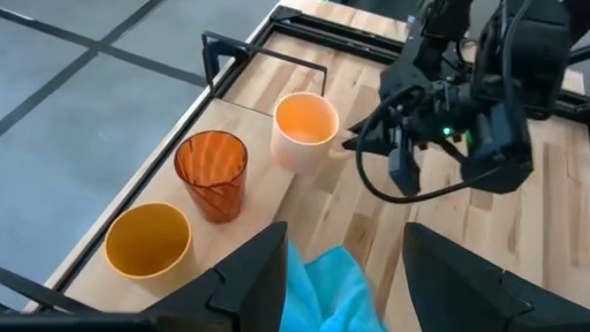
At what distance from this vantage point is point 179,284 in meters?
0.43

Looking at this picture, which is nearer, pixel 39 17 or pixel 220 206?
pixel 220 206

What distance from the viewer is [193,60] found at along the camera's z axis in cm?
216.0

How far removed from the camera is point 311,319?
1.606ft

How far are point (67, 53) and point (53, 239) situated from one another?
3.850 feet

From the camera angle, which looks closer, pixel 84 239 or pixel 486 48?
pixel 486 48

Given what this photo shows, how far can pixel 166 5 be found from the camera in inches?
97.70

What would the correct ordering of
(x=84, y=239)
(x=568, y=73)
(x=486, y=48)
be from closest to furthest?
1. (x=486, y=48)
2. (x=84, y=239)
3. (x=568, y=73)

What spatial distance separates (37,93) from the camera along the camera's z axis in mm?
1957

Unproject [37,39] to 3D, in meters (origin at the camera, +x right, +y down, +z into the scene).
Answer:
(-1.458, -0.715, 2.215)

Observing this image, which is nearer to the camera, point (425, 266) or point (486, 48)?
point (425, 266)

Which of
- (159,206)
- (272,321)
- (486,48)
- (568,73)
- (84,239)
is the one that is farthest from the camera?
(568,73)

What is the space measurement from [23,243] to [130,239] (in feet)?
4.49

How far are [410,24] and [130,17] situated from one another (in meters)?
2.04

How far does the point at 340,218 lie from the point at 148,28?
2.17 meters

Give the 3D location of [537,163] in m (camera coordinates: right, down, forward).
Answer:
(0.473, -0.006, 0.695)

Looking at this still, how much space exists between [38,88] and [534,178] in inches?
87.67

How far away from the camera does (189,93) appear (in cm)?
199.3

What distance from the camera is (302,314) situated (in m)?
0.49

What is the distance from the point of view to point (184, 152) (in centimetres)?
48.1

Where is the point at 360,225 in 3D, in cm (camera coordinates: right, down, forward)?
(10.6, 9.7, 59.9)

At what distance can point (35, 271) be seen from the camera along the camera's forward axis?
1402 mm

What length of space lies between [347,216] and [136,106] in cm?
162.9
